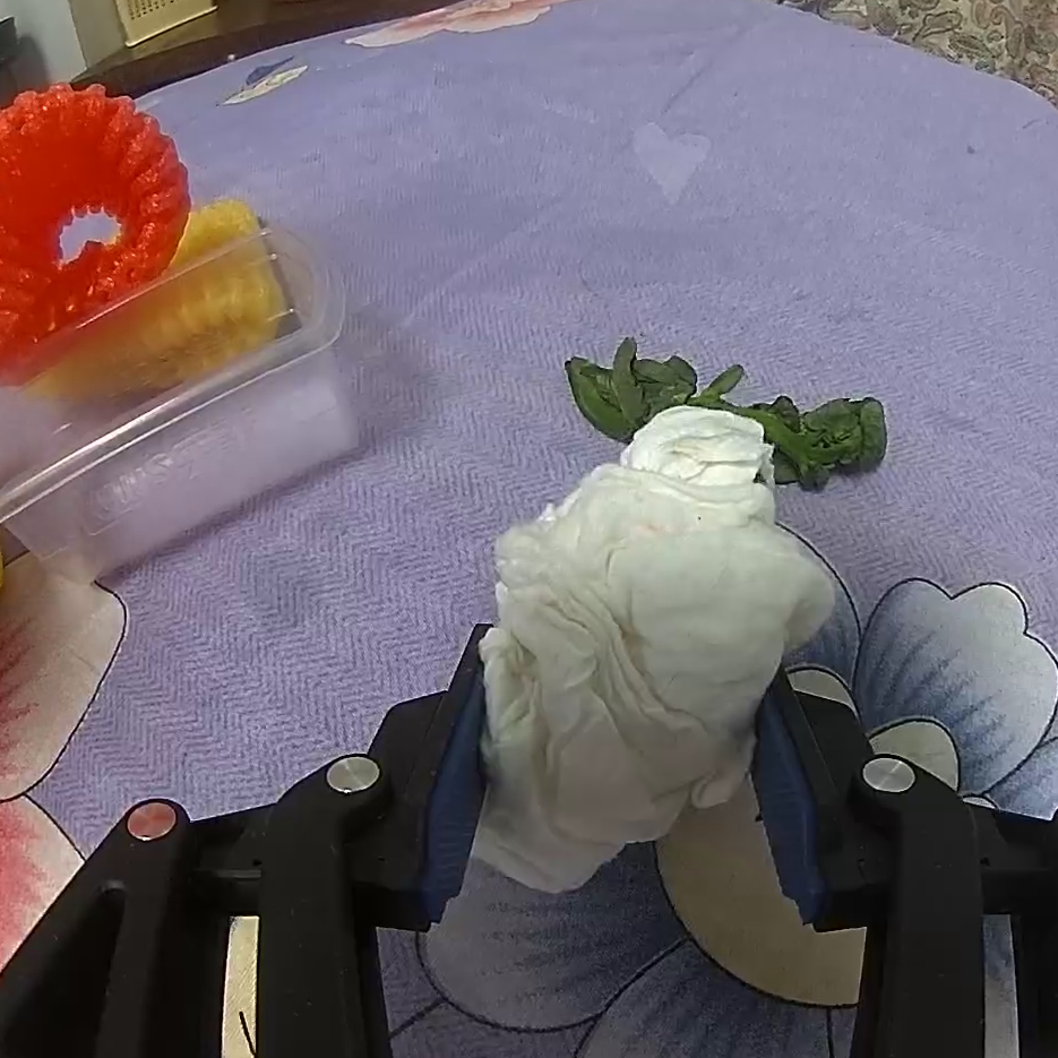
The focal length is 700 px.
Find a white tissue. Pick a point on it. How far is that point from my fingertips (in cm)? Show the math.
Where the fingertips would meet: at (625, 661), depth ≈ 12.9 cm
White tissue: at (653, 602), depth ≈ 9.6 cm
Forward = object depth - fingertip depth = 9.6 - 12.9 = -3.3 cm
Right of the fingertips ≈ 0.4 cm
Down from the fingertips ≈ -1.8 cm
Total distance = sqrt(forward^2 + right^2 + down^2) = sqrt((-3.3)^2 + 0.4^2 + (-1.8)^2) = 3.8 cm
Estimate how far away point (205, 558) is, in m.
0.14
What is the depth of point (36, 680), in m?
0.12
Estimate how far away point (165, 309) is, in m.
0.15
